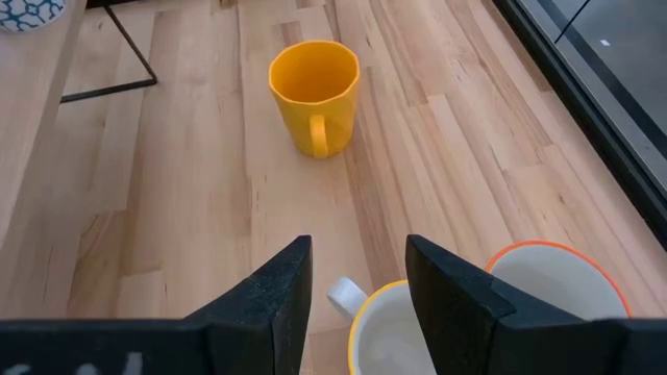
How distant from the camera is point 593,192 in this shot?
35.0cm

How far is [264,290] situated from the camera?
69 mm

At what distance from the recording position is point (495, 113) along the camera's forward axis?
1.345 ft

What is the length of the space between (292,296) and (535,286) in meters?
0.237

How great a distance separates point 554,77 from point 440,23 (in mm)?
179

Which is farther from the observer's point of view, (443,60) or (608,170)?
(443,60)

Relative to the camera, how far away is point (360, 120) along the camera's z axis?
0.417 meters

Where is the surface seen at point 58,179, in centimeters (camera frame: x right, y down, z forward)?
(-32.8, -1.2, 40.3)

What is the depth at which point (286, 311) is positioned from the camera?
0.225ft

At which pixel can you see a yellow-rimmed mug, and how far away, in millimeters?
(391,333), 294 millimeters

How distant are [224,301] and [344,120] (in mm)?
293

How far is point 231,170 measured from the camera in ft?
1.291

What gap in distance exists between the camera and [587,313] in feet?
0.717

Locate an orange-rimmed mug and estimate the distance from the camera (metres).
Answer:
[557,294], 0.237 metres

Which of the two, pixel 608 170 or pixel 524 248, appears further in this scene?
pixel 608 170

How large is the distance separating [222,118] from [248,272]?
20.9cm

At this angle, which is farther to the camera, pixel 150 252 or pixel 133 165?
pixel 133 165

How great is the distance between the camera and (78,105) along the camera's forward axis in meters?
0.464

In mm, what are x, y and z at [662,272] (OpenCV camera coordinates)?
(304, 76, 308)
